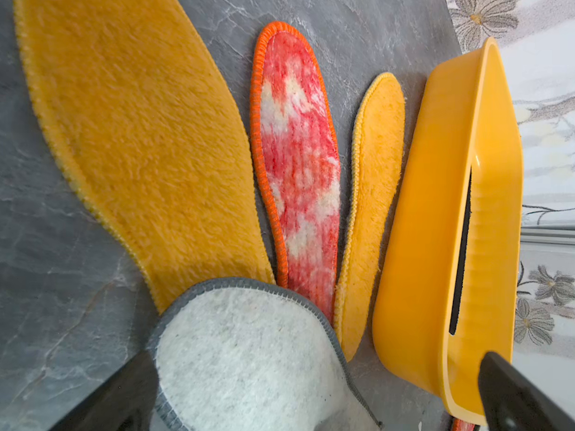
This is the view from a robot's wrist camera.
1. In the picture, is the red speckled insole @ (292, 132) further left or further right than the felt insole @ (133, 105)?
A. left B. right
B. right
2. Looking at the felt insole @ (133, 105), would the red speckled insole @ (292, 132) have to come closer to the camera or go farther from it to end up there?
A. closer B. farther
A. closer
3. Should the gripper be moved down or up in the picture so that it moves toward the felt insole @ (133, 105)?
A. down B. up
B. up
